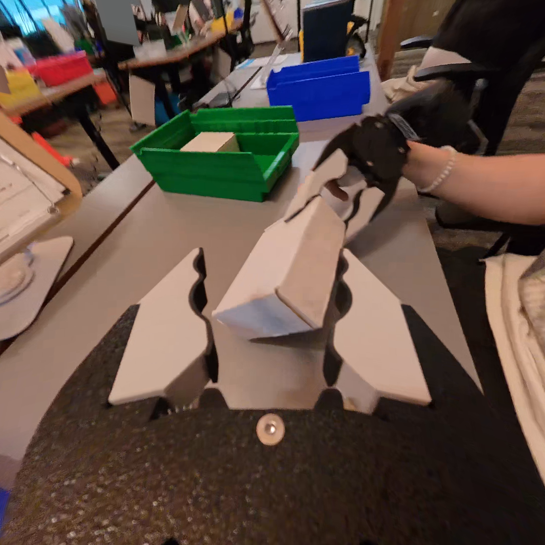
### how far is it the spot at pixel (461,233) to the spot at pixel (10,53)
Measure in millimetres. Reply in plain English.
3121 millimeters or so.

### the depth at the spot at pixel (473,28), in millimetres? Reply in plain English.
About 774 millimeters from the camera.

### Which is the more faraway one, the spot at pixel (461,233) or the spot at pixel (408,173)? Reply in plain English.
I'd go with the spot at pixel (461,233).

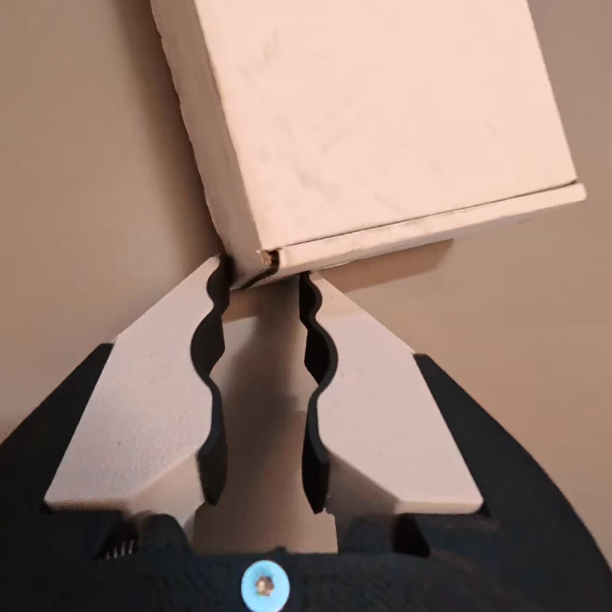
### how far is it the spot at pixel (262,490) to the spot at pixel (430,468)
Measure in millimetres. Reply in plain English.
100 millimeters or so.

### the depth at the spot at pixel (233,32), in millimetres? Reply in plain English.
About 106 millimeters from the camera.

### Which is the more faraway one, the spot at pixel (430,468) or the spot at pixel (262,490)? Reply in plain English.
I'd go with the spot at pixel (262,490).

